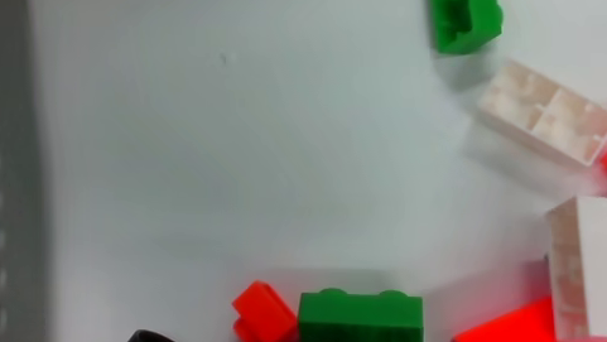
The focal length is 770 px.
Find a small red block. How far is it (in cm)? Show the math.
Pixel: (263, 314)
Endpoints: (244, 340), (285, 303)
Size in pixels = √((285 - 244)² + (340 - 303)²) = 55 px
Actual size ≈ 1.5 cm
Depth = focal length · actual size / size in pixels = 770 · 1.5 / 55 = 21.0 cm
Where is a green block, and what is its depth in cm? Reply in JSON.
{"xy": [361, 322], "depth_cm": 19.1}
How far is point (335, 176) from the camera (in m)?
0.215
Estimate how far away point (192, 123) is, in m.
0.226
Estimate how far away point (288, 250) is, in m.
0.214
